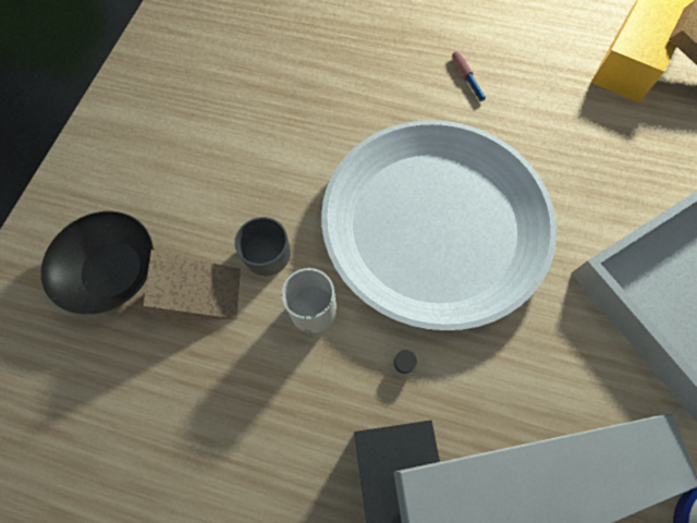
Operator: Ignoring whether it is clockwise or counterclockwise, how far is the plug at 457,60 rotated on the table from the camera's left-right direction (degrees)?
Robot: approx. 69 degrees
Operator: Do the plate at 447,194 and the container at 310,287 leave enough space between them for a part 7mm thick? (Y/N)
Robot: Y
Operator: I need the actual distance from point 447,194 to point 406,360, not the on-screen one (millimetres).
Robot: approx. 146mm
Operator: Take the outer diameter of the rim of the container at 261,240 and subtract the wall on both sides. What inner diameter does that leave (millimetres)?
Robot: approx. 37mm
